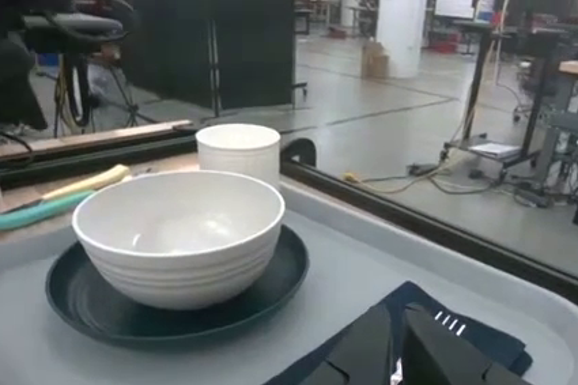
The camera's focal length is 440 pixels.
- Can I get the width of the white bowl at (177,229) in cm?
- Roughly 12.5 centimetres.
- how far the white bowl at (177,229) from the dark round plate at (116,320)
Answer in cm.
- Roughly 9.6 centimetres.
